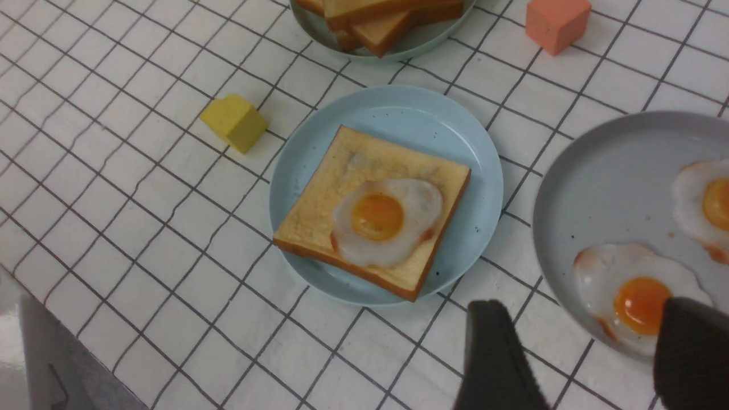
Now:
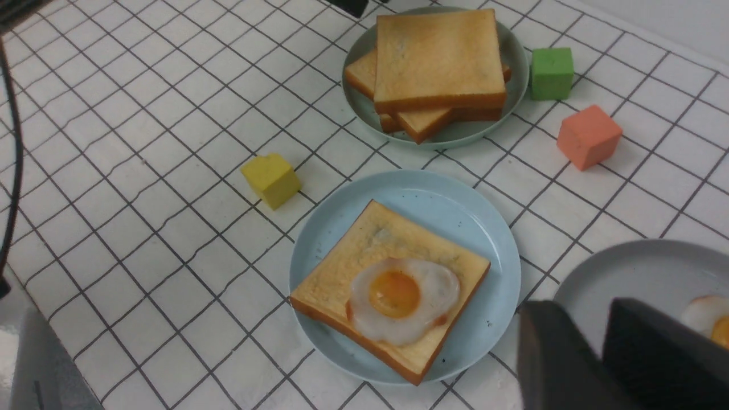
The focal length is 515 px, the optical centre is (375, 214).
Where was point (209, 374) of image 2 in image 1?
[211, 328]
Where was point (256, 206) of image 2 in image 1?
[225, 153]
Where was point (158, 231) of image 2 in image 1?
[132, 196]
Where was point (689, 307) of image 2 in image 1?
[679, 177]
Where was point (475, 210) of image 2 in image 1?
[449, 117]
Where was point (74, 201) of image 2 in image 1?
[42, 181]
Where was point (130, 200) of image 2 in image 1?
[98, 170]
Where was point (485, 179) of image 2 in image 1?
[455, 82]
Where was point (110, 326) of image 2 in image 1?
[105, 298]
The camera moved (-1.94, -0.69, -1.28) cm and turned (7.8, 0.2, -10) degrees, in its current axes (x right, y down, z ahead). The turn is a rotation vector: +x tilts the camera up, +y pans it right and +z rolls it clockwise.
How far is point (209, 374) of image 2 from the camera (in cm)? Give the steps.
Same point in image 1: (211, 328)
Lens distortion: small
With the camera's turn undone = (211, 328) rotated by (-7.8, -0.2, 10) degrees = (179, 372)
Parallax in x = 179 − 209 = -30 px
Pixels from centre = 179 − 375 = -196 px
Depth = (focal length × move right − pixels from centre × move ahead) ÷ parallax = (515 × (-1.94) − (-196) × (-1.28)) ÷ (-30) = (-999.1 − 250.88) ÷ (-30) = -1249.98 ÷ (-30) = 41.7 cm
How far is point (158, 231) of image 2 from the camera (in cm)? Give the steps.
Same point in image 1: (132, 196)
Lens distortion: small
With the camera's turn undone = (132, 196) rotated by (-7.8, -0.2, 10) degrees = (131, 224)
Parallax in x = 131 − 158 = -27 px
Pixels from centre = 131 − 375 = -244 px
Depth = (focal length × move right − pixels from centre × move ahead) ÷ parallax = (515 × (-1.94) − (-244) × (-1.28)) ÷ (-27) = (-999.1 − 312.32) ÷ (-27) = -1311.42 ÷ (-27) = 48.6 cm
